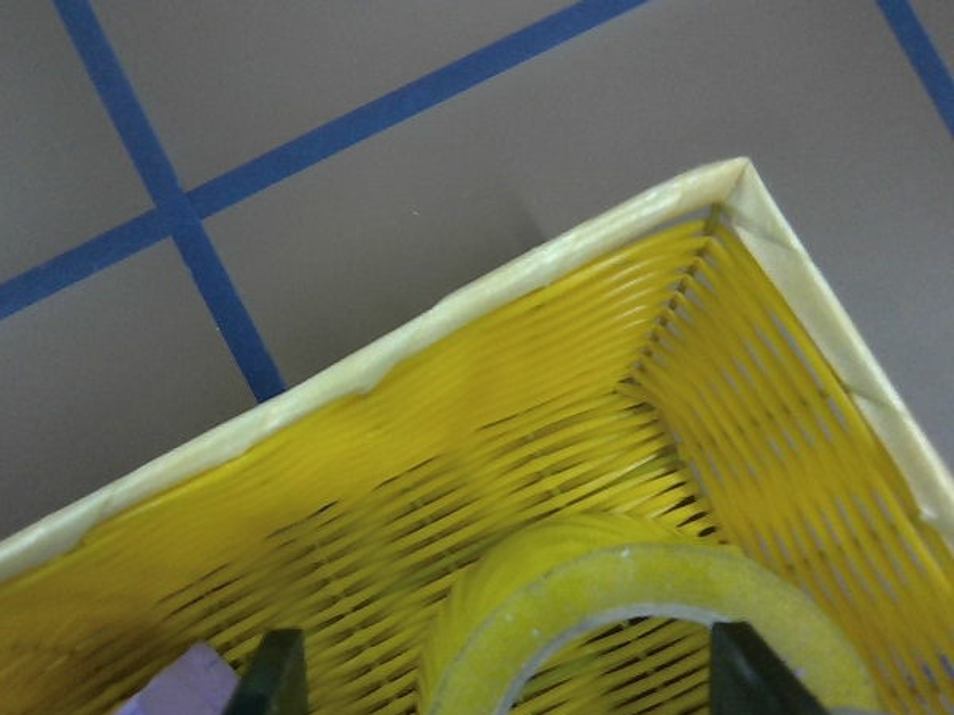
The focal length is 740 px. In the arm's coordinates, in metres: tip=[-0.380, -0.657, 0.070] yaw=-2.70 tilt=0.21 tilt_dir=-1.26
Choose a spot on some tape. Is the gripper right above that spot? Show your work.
Tape: at (566, 579)
Where the gripper would land: (502, 647)
Gap right in the picture ≈ 0.016 m
Gap up in the picture ≈ 0.015 m
Picture right, in the arm's axes = (cos(yaw), sin(yaw)) = (cos(-2.70), sin(-2.70)) = (-0.904, -0.427)
Picture up, in the arm's axes = (-sin(yaw), cos(yaw)) = (0.427, -0.904)
Move = gap right · picture right + gap up · picture up = 0.016 · (-0.904, -0.427) + 0.015 · (0.427, -0.904) = (-0.008, -0.020) m
Target = tip + move = (-0.380, -0.657) + (-0.008, -0.020) = (-0.388, -0.677) m
Length of the move = √((-0.008)² + (-0.020)²) = 0.022 m
Lined up (within 0.02 m)? 0.022 ≥ 0.02, so no
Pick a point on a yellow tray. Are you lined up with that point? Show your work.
Yellow tray: at (662, 369)
Where the gripper would land: (502, 647)
Gap right in the picture ≈ 0.053 m
Gap up in the picture ≈ 0.067 m
Picture right, in the arm's axes = (cos(yaw), sin(yaw)) = (cos(-2.70), sin(-2.70)) = (-0.904, -0.427)
Picture up, in the arm's axes = (-sin(yaw), cos(yaw)) = (0.427, -0.904)
Move = gap right · picture right + gap up · picture up = 0.053 · (-0.904, -0.427) + 0.067 · (0.427, -0.904) = (-0.019, -0.083) m
Target = tip + move = (-0.380, -0.657) + (-0.019, -0.083) = (-0.399, -0.740) m
Length of the move = √((-0.019)² + (-0.083)²) = 0.085 m
Lined up (within 0.02 m)? 0.085 ≥ 0.02, so no
